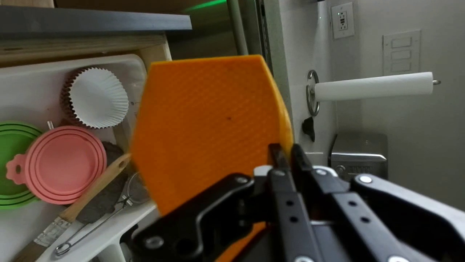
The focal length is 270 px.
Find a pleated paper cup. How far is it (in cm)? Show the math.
Position in the image: (94, 102)
Edges: (94, 67), (94, 128)
Apparent size = 128 - 67 = 61 px
True size ≈ 7.3 cm
Depth = focal length × true size / apparent size = 270 × 7.3 / 61 = 32.3 cm
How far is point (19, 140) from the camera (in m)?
0.279
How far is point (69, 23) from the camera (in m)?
0.225
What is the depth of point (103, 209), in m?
0.358
